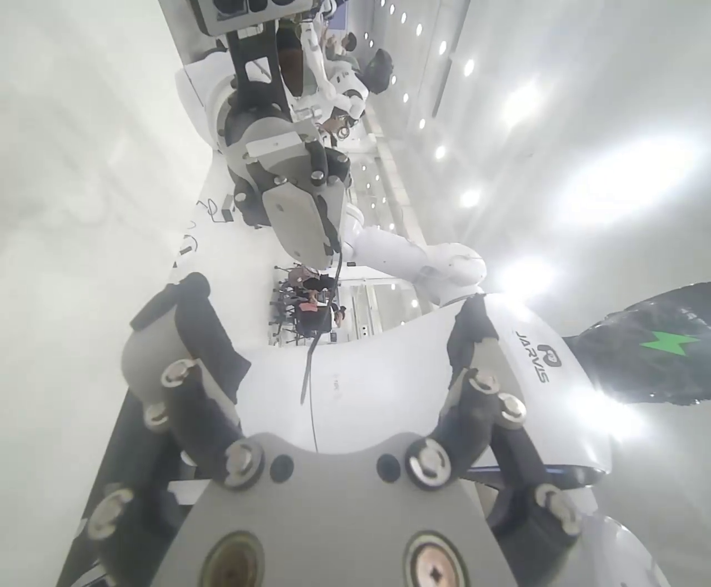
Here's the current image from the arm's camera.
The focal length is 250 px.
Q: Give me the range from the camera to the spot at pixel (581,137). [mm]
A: 2860 mm, roughly.
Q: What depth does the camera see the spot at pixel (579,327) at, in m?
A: Around 3.100 m.
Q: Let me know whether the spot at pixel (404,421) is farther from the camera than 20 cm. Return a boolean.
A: true
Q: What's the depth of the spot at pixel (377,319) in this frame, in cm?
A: About 502.4 cm.
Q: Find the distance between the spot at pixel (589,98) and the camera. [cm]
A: 275.3 cm, roughly.
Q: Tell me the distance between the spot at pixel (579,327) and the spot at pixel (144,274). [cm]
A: That's roughly 428.6 cm.
